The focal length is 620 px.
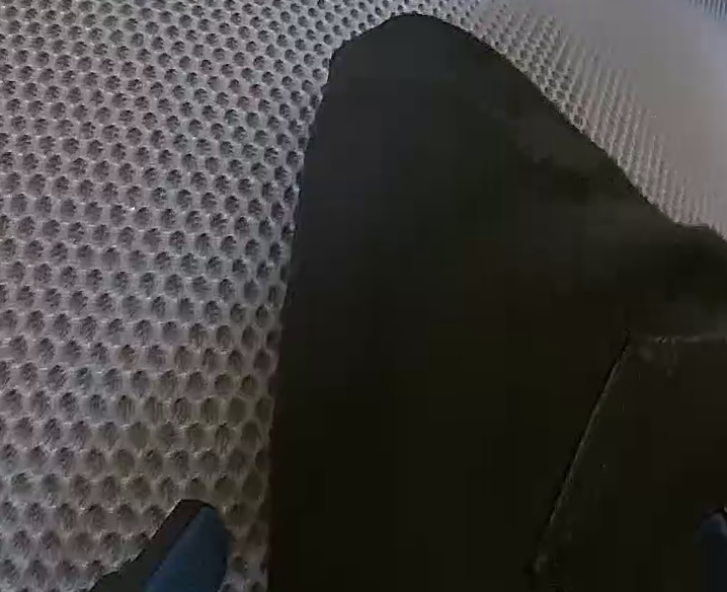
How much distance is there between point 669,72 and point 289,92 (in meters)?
0.22

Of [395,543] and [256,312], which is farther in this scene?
[256,312]

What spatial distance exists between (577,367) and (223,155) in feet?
0.33

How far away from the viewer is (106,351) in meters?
0.12

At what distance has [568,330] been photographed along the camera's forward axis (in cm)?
13.7

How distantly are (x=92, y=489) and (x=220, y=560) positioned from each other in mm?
29

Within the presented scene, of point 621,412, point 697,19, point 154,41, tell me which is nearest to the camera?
point 621,412

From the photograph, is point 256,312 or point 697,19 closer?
point 256,312

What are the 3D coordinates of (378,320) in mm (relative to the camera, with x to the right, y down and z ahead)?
(3, 5, 131)

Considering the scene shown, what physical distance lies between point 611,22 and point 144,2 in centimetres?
22.2

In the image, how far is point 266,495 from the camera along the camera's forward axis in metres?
0.12

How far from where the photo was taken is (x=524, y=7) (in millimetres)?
240

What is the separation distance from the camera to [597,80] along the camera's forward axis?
0.24 m

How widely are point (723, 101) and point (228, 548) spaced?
33.9 cm

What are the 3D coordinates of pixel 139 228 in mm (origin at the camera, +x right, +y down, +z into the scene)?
(-51, -15, 134)

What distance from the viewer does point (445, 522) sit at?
117 millimetres

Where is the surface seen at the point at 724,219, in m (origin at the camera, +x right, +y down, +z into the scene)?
(0.165, -0.038, 0.252)

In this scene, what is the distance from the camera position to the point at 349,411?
12.3 centimetres

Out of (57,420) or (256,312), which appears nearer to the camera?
(57,420)

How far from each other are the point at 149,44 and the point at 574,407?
0.14 m

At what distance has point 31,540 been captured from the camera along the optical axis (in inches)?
3.96

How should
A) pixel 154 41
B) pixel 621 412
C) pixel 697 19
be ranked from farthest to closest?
pixel 697 19, pixel 154 41, pixel 621 412

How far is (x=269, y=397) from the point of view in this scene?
0.13m
